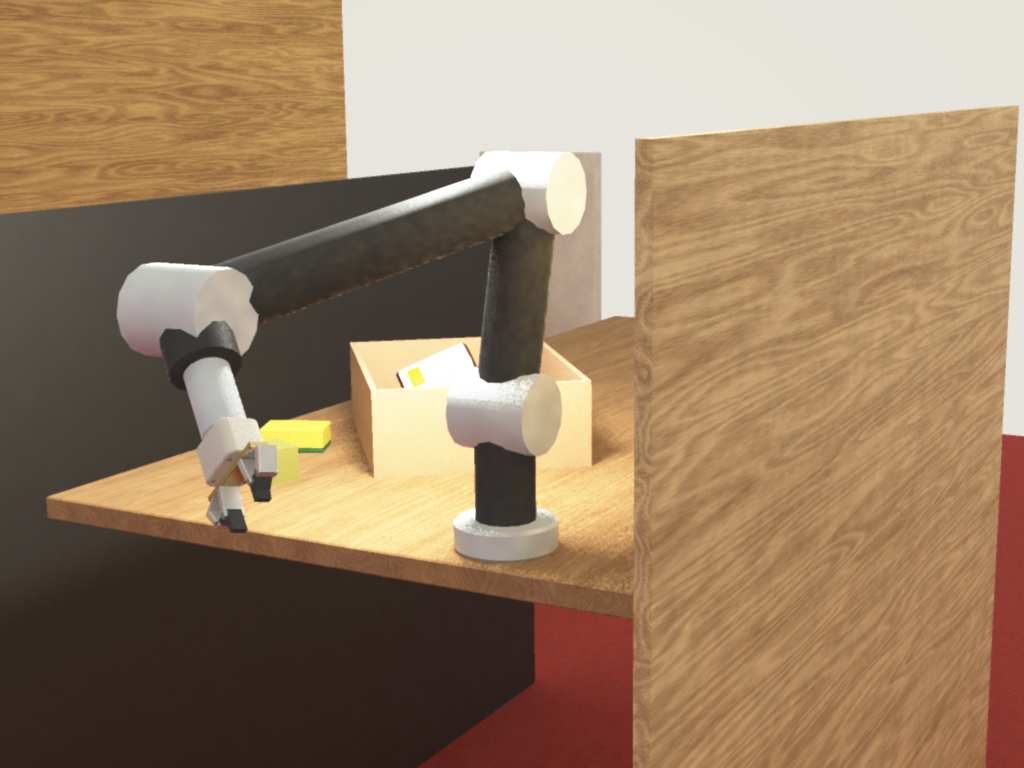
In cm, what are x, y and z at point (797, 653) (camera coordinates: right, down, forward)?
(37.6, 35.5, 200.2)

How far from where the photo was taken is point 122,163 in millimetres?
6344

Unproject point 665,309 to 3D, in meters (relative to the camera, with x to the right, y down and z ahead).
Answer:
(0.154, -0.075, 1.523)

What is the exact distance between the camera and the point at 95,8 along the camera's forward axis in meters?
6.14

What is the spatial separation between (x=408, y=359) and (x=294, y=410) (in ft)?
1.47

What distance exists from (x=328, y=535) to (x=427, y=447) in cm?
29.6

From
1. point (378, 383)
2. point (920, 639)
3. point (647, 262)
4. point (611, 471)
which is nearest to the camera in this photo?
point (647, 262)

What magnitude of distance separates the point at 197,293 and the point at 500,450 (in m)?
0.42

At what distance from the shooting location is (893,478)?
2357 millimetres

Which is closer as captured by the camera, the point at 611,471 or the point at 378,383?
the point at 611,471

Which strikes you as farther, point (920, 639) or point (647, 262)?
point (920, 639)

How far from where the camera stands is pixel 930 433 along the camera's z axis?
254.4 cm

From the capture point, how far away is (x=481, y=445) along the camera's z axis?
1.69m

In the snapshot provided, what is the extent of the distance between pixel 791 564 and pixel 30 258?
1166 millimetres

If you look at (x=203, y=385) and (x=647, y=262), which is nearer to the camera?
(x=203, y=385)

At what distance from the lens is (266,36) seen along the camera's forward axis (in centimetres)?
707.5

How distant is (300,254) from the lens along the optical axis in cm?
150.4

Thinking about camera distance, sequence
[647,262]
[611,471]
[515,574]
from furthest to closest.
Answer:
[611,471]
[515,574]
[647,262]

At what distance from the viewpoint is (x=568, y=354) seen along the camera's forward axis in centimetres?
296.3

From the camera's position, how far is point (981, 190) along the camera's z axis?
272.6 centimetres

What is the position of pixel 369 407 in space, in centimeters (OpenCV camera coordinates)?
(-19.4, 3.2, 207.0)

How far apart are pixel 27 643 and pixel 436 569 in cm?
87.9

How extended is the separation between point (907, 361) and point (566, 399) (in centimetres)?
62.3
